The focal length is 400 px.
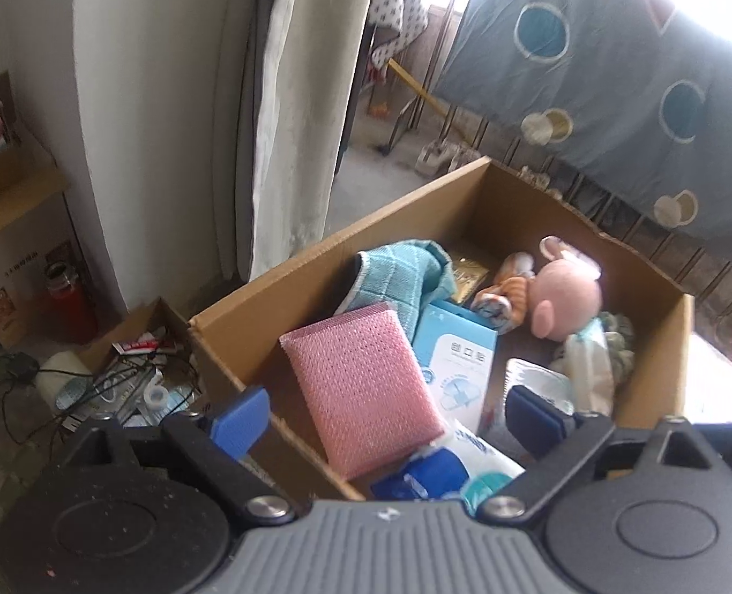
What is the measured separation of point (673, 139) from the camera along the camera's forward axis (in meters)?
0.95

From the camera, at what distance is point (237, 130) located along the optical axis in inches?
23.22

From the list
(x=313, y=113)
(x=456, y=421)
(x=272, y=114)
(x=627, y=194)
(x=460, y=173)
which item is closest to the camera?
(x=456, y=421)

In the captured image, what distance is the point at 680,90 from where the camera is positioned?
2.779 ft

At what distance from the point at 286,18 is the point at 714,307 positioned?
174.0 centimetres

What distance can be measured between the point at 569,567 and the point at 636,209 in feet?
4.92

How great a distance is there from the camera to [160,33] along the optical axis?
1.266 ft

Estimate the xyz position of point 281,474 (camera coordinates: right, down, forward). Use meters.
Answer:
(-0.051, 0.105, 0.216)

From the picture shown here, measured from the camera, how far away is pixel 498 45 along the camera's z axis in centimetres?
113.0

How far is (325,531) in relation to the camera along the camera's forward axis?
0.180ft

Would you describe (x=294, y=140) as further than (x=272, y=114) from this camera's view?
Yes

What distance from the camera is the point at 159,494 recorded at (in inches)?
2.33

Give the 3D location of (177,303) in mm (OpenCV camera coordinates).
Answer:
(-387, 13, 754)

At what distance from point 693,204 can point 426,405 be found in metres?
1.38

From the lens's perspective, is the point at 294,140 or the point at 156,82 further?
the point at 294,140

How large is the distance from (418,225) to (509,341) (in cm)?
14.1

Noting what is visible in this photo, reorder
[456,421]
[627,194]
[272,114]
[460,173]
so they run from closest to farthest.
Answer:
[456,421] < [460,173] < [272,114] < [627,194]

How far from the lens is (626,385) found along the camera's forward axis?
33.2 cm

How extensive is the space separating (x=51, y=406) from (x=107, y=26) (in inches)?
20.92

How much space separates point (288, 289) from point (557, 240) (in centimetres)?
29.7

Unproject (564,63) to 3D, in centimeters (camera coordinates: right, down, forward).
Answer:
(65.4, -78.7, 104.5)

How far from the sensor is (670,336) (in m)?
0.30

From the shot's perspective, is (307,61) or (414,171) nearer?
(307,61)
